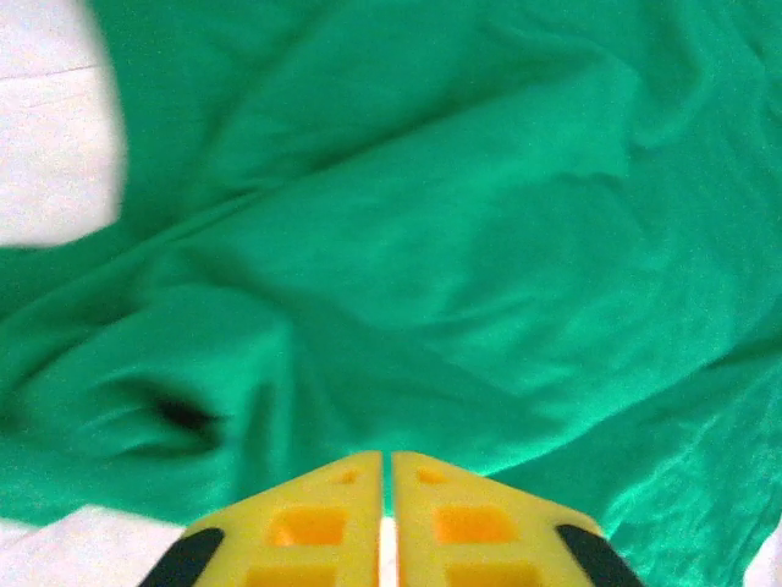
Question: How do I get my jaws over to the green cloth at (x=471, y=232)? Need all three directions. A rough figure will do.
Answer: 4cm to the right, 0cm up, 14cm forward

